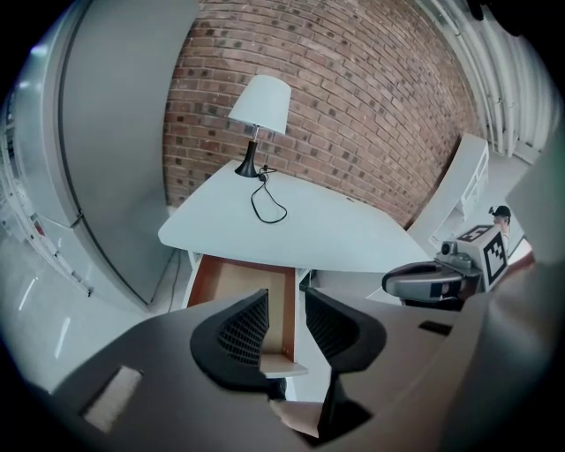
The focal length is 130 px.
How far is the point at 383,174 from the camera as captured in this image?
2.656 feet

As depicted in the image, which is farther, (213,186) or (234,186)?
(234,186)

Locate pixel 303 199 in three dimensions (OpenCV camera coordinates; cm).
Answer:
(7.4, -9.4, 51.8)

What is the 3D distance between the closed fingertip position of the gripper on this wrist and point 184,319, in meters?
0.08

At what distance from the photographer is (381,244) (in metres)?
0.47

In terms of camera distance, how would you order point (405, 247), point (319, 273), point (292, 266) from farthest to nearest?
point (319, 273) > point (405, 247) > point (292, 266)

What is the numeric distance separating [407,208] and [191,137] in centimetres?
181.4

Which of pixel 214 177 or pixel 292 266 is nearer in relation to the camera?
pixel 292 266

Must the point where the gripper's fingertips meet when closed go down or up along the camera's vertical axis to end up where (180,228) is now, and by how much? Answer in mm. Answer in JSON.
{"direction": "up", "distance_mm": 45}

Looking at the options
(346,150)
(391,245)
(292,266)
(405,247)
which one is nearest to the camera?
(292,266)

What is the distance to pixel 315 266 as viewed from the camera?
10.31 inches

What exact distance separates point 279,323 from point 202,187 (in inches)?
19.05

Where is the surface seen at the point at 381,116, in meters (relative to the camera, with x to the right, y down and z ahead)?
(0.585, -0.644, 0.566)

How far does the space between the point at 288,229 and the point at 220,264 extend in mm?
279

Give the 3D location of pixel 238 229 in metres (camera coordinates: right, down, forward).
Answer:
(-0.094, 0.013, 0.267)

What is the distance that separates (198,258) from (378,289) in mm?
828

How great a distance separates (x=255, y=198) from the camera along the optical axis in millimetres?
395

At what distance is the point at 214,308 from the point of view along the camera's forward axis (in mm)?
72

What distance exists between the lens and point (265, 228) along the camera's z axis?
0.991 feet

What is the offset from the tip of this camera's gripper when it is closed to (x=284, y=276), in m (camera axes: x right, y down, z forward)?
(-0.007, 0.146, 0.372)

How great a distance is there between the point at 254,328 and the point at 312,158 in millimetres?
790

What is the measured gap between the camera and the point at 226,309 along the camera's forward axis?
7.3 cm

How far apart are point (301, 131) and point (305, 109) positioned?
11.6 centimetres

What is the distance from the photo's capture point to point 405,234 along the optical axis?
29.92 inches

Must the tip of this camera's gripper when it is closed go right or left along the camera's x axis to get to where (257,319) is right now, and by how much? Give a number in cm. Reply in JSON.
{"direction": "left", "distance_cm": 3.0}

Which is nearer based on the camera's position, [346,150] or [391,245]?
[391,245]

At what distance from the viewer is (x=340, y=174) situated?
30.89 inches
